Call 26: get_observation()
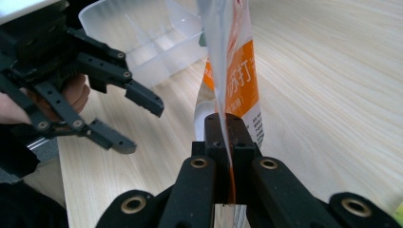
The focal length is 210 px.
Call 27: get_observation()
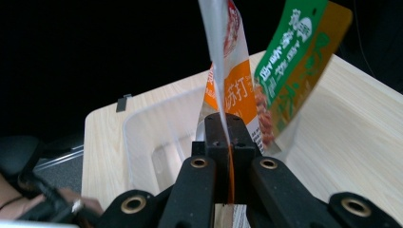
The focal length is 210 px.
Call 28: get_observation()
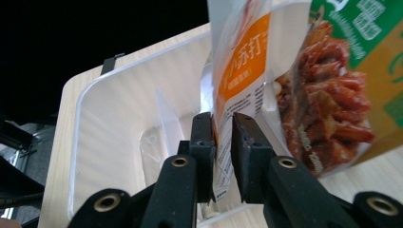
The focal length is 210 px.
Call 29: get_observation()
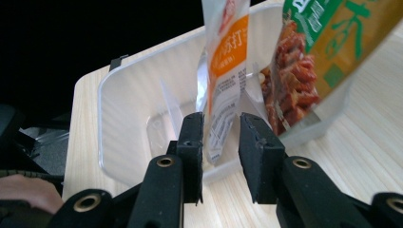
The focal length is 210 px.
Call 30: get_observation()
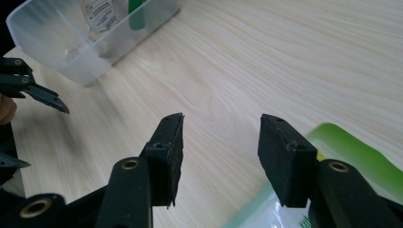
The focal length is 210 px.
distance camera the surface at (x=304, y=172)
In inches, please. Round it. 3 inches
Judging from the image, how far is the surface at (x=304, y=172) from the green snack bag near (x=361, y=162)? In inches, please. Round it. 6 inches
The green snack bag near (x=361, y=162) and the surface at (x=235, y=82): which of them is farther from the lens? the surface at (x=235, y=82)
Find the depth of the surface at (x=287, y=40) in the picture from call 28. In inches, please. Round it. 9 inches
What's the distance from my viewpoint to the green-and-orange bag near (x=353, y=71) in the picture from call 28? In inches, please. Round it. 5 inches
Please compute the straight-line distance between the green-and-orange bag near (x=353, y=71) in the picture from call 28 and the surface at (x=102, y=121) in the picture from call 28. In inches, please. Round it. 8 inches
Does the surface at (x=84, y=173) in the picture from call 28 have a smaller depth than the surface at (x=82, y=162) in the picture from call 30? yep
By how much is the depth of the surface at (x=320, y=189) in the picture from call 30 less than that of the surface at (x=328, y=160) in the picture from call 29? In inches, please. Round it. 6 inches
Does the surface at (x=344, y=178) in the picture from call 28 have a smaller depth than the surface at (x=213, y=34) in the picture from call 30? yep
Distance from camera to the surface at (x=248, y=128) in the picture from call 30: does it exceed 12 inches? nope
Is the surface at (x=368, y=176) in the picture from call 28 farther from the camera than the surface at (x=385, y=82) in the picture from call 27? nope
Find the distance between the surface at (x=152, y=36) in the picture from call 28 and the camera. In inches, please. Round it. 32 inches
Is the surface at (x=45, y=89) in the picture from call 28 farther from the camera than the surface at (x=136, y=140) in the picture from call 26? yep
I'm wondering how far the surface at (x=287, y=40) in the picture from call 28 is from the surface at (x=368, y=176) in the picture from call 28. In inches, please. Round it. 6 inches
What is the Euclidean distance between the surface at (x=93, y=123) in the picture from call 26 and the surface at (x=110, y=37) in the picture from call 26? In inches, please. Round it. 10 inches
